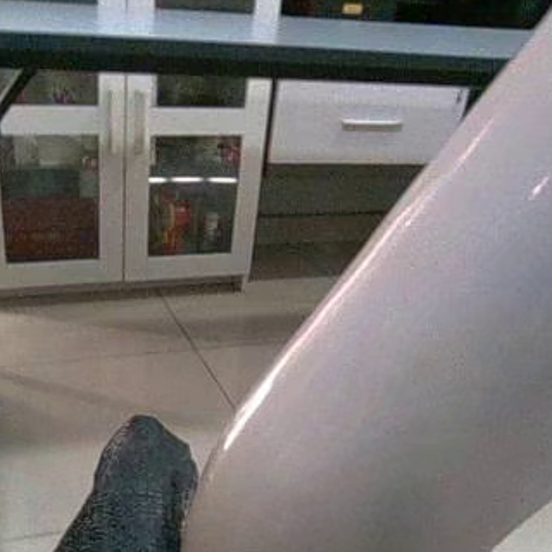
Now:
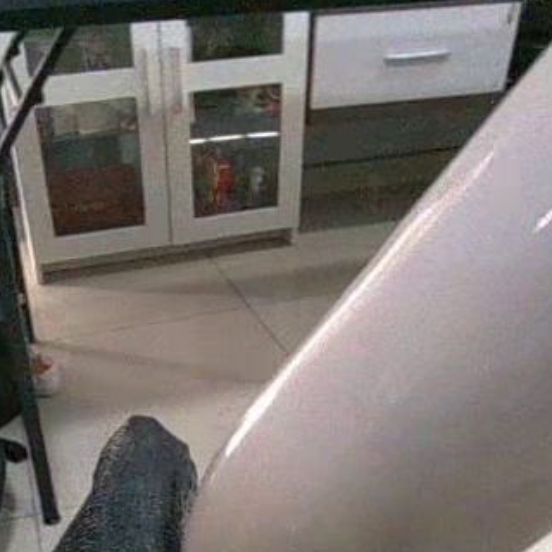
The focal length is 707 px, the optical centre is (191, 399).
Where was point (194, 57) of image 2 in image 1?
[158, 102]
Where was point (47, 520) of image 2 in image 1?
out of view
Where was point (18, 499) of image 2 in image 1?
out of view
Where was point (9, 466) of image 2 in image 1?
out of view
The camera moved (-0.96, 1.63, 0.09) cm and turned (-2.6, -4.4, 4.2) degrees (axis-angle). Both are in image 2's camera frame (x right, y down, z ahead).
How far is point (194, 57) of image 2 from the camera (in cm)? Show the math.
Match in image 1: (158, 102)
Lens distortion: small
Without the rotation = (158, 102) rotated by (2.6, 4.4, -4.2) degrees = (189, 65)
Parallax in y = 65 - 57 = 8 px, too small to triangulate
Estimated depth ~ 147.2 cm
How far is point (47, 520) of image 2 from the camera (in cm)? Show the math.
Match in image 1: out of view, so can't triangulate
Estimated depth ~ 98.5 cm
